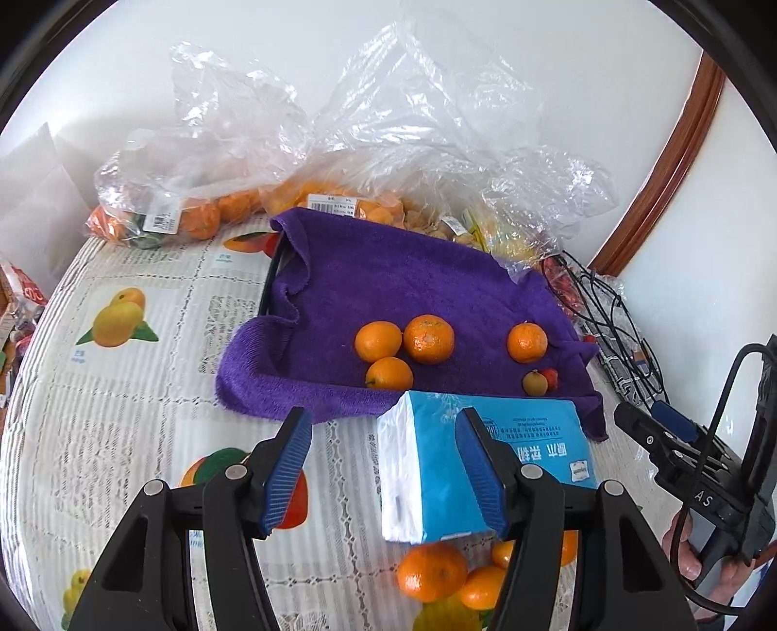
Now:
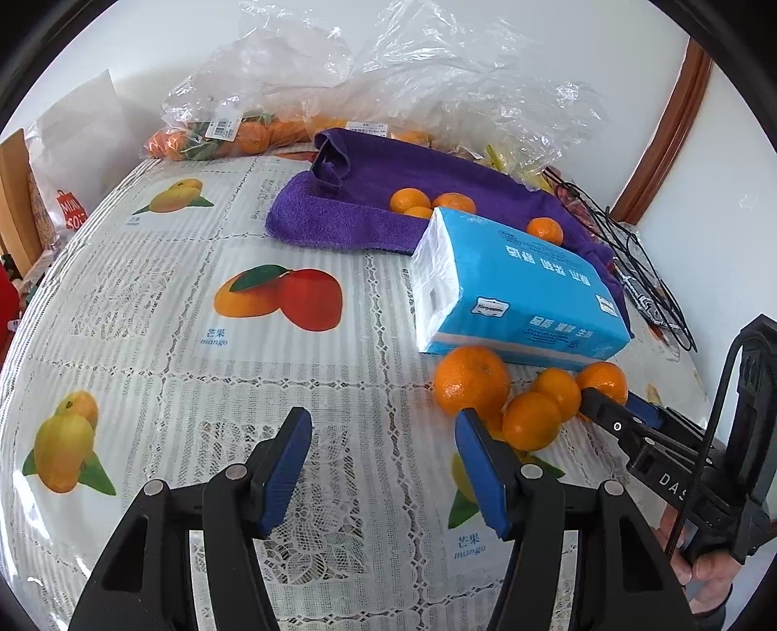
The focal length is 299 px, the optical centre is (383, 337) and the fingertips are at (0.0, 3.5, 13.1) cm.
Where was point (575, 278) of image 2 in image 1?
[551, 455]
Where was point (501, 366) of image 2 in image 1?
[458, 565]
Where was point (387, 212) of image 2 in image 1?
[350, 389]
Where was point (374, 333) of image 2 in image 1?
[341, 525]
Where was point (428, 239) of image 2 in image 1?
[396, 425]
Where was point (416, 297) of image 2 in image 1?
[382, 478]
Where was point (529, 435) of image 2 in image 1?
[485, 600]
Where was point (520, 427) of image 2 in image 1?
[477, 595]
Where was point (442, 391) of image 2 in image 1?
[404, 583]
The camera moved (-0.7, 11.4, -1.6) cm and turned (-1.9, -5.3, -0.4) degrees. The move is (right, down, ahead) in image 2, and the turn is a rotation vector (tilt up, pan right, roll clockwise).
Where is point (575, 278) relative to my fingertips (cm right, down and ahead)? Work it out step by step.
Same point in image 1: (551, 455)
Lens distortion: too large to triangulate
Estimated depth ≈ 17.3 cm
Right of the camera ≈ 13.3 cm
Down from the camera ≈ -4.1 cm
Offset = (right, down, depth) − fingertips = (13.3, -4.1, 17.3) − (0.0, 3.5, 13.1) = (13.3, -7.6, 4.2) cm
If I closed now, would that point be between the fingertips? no
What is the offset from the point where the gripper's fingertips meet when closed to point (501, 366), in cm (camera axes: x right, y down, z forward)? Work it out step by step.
Same point in image 1: (458, 565)
Lens distortion: too large to triangulate
Estimated depth ≈ 14.9 cm
Right of the camera ≈ 6.3 cm
Down from the camera ≈ 1.5 cm
Offset = (right, down, depth) − fingertips = (6.3, 1.5, 14.9) − (0.0, 3.5, 13.1) = (6.3, -2.0, 1.8) cm
If I closed now, would that point be between the fingertips? no
